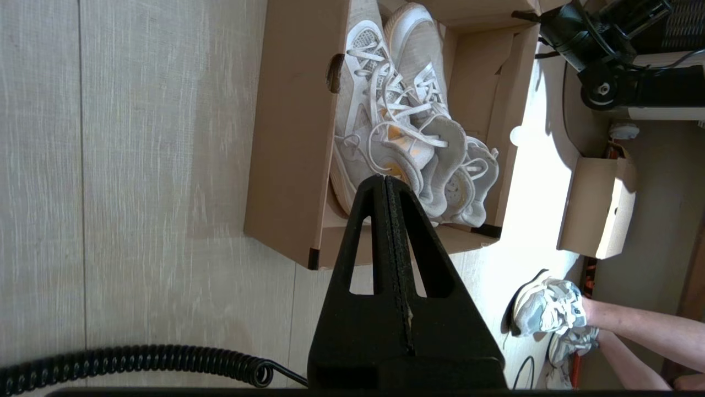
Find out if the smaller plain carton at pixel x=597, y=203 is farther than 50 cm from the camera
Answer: yes
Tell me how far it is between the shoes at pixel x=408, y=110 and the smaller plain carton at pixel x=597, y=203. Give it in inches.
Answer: Around 34 in, point to point.
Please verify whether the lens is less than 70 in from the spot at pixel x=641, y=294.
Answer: yes
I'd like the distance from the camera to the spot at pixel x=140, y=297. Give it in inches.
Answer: 11 in, roughly.
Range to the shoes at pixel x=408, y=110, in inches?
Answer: Its depth is about 13 in.
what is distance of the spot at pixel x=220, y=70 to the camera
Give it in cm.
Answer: 29 cm or so.
